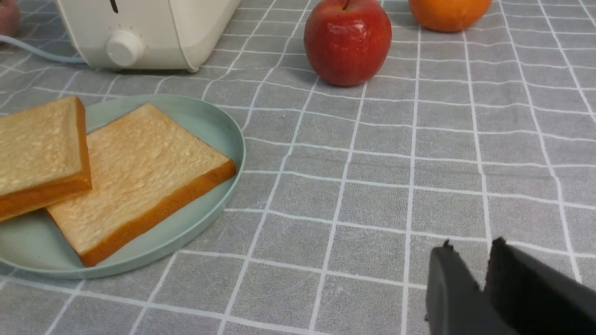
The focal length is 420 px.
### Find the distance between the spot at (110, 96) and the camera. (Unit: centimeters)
Looks like 41.7 centimeters.

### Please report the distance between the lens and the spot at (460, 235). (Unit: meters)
Looks like 0.271 meters.

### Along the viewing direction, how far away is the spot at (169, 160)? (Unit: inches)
12.5 inches.

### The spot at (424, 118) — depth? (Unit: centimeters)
Looks like 36.8 centimeters.

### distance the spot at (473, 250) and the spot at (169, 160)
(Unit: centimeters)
Somewhere around 22.2 centimeters.

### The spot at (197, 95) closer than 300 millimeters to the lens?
No.

